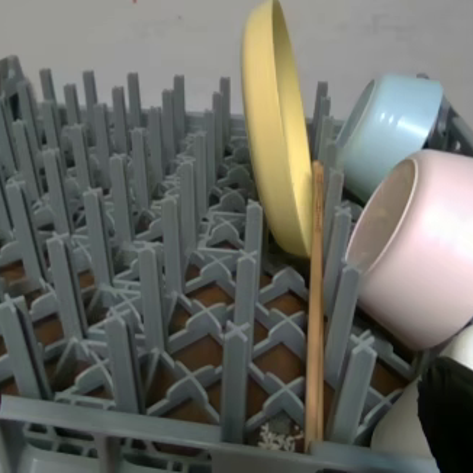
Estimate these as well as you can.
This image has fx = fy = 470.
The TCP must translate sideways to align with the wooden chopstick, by 62 mm to the right.
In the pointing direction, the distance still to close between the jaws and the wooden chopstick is 156 mm.
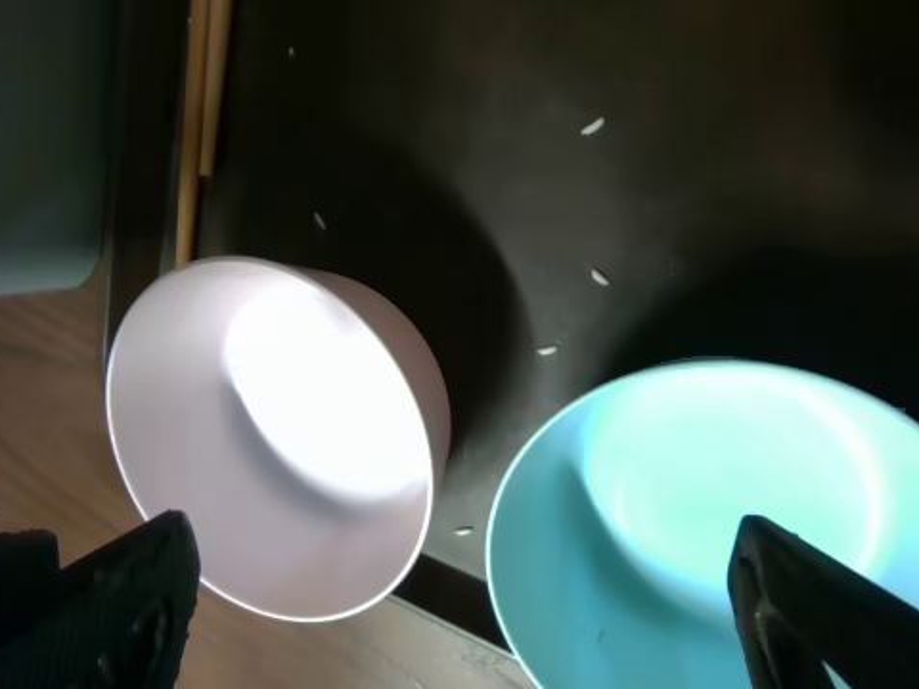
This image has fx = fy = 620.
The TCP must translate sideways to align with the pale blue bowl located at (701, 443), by 74 mm to the right.
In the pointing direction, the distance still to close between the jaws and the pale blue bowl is 87 mm.
